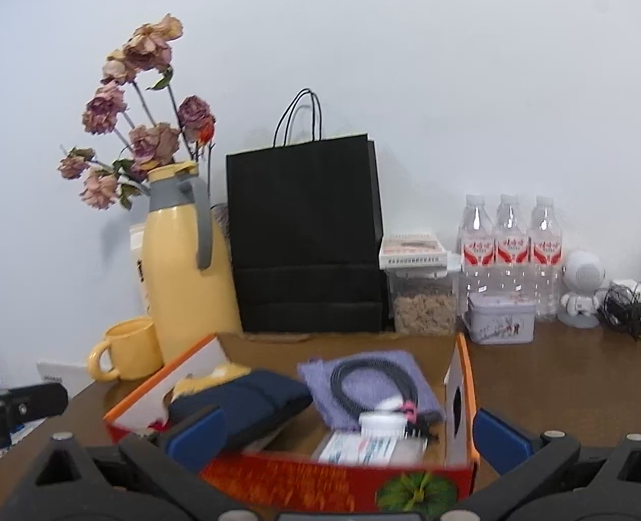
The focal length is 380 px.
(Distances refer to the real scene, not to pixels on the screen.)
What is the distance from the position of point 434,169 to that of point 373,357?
393 millimetres

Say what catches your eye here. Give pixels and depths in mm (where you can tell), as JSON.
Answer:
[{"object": "yellow plush toy", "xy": [213, 378]}, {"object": "tin", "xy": [500, 317], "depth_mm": 525}, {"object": "yellow mug", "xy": [126, 350], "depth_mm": 528}, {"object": "dark blue pouch", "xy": [249, 401], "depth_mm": 280}, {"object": "coiled black cable", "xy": [366, 375]}, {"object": "black paper bag", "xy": [304, 238], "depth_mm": 612}]

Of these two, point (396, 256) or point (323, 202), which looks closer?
point (396, 256)

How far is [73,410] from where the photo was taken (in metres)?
0.448

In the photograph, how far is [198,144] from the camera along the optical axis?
0.498 meters

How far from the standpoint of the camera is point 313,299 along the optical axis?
622 millimetres

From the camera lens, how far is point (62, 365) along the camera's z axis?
100.9 centimetres

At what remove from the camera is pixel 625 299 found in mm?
512

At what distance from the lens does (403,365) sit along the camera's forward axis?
396mm

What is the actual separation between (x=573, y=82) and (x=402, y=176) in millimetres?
390

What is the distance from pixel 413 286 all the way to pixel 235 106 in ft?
1.621

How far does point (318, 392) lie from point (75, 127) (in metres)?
0.967

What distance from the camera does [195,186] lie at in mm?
475

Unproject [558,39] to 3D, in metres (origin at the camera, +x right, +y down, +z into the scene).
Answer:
(0.427, -0.442, 0.520)

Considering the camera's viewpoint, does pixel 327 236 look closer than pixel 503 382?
No

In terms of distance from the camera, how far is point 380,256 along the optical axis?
531 millimetres

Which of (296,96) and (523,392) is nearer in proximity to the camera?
(523,392)

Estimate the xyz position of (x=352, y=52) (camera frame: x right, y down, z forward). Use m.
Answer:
(0.051, -0.394, 0.633)
